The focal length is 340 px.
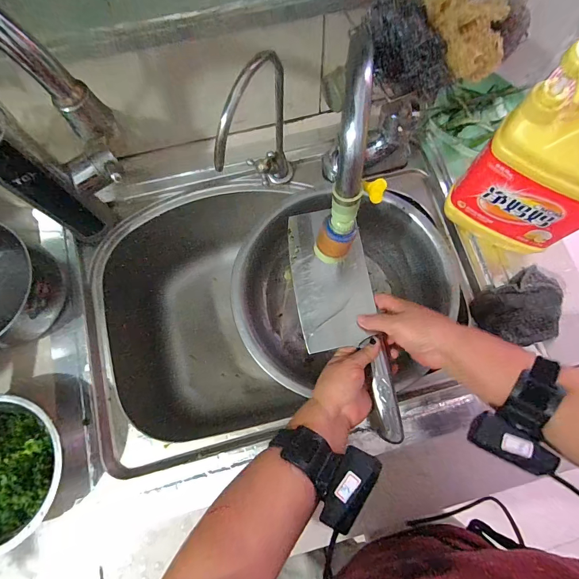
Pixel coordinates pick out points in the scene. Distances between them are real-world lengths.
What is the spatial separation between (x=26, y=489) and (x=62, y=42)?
0.501 meters

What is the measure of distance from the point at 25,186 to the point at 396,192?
48.6cm

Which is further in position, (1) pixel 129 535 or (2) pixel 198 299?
(2) pixel 198 299

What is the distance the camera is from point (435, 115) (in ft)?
1.798

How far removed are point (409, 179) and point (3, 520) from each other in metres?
0.705

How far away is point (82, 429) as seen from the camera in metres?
0.447

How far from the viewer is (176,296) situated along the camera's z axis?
0.665 metres

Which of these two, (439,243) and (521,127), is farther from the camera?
(439,243)

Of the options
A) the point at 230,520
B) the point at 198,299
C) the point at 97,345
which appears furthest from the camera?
the point at 198,299

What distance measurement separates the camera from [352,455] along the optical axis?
12.52 inches

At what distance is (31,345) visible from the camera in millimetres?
473

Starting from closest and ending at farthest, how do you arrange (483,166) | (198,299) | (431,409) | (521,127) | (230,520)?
(230,520) → (521,127) → (483,166) → (431,409) → (198,299)

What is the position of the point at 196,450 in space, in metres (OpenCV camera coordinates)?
(-0.119, 0.210, 0.444)

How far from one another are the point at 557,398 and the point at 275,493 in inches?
10.27

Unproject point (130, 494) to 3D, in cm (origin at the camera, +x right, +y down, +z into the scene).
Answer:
(-19.5, 25.4, 42.3)

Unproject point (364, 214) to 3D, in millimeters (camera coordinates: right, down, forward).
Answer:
(128, -126, 581)

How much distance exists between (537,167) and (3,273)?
0.699 meters

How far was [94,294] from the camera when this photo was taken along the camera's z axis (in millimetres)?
506

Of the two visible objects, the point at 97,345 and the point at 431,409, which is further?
the point at 97,345

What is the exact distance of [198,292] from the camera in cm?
68.4

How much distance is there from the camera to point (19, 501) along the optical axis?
400mm

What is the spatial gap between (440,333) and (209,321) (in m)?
0.453

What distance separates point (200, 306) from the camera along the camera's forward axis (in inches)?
26.80
